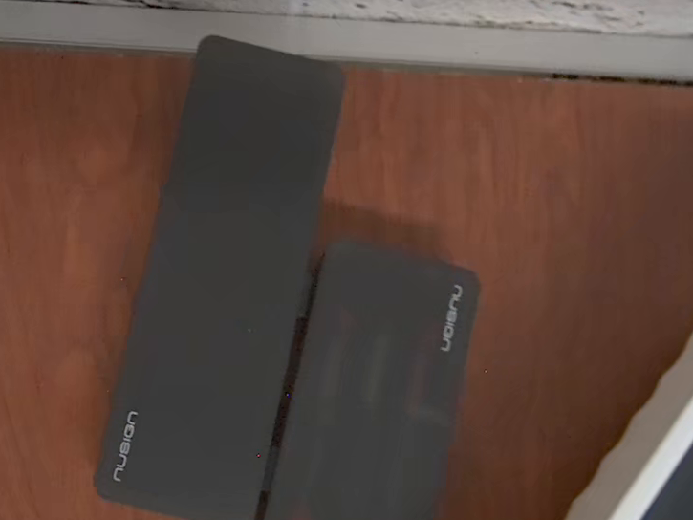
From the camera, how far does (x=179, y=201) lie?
0.914ft

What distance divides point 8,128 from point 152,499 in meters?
0.182

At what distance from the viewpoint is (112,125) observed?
0.310m

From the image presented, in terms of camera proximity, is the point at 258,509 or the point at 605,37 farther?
the point at 605,37

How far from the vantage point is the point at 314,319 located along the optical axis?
279mm

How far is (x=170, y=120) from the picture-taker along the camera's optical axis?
315mm

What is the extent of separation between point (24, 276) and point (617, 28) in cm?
32.1

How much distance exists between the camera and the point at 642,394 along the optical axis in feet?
1.045

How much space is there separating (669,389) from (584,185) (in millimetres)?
99

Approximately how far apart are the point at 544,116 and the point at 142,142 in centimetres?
19.5

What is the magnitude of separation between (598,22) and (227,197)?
0.715ft

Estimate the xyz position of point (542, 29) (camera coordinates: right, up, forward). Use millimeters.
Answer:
(95, 106, 375)

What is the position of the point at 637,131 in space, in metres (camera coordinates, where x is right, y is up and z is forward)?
(0.136, 0.054, 0.354)

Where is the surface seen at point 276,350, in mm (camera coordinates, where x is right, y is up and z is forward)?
(-31, -37, 272)

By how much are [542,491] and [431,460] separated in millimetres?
63

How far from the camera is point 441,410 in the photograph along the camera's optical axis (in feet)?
0.911

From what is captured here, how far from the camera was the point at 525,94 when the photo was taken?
350 mm

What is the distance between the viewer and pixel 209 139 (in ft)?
0.943

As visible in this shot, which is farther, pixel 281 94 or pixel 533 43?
pixel 533 43

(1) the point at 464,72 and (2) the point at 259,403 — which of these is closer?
(2) the point at 259,403

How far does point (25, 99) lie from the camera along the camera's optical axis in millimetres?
306
